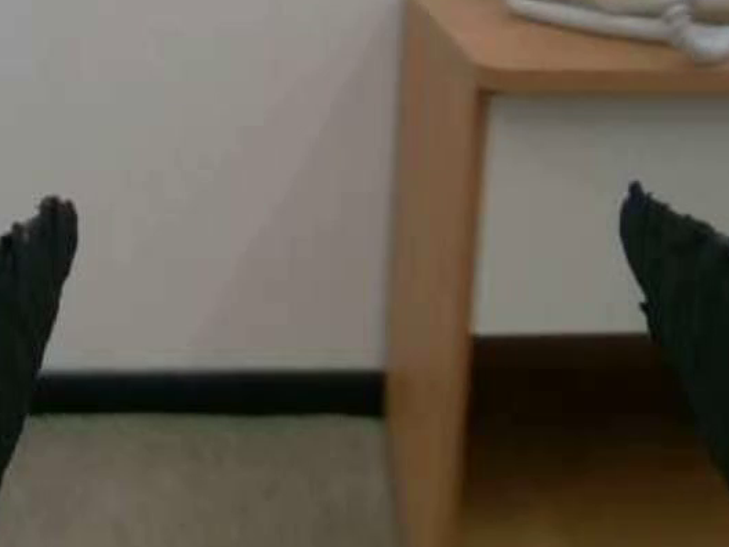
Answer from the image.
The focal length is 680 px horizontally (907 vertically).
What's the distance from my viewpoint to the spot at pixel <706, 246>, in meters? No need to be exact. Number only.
0.11
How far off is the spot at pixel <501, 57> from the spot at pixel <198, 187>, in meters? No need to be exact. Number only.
0.46
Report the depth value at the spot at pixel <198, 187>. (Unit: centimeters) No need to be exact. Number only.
82
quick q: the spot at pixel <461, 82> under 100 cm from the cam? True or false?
true
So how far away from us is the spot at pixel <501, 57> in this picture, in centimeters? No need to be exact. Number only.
48
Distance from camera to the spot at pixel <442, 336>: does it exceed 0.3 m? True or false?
true
